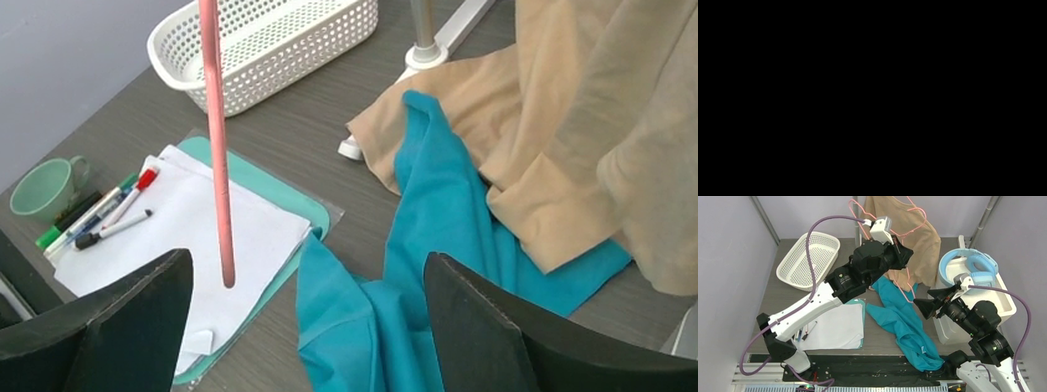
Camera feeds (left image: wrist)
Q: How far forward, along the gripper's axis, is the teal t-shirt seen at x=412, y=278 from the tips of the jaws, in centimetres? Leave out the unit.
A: 14.9
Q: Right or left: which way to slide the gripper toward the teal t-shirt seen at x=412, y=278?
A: right
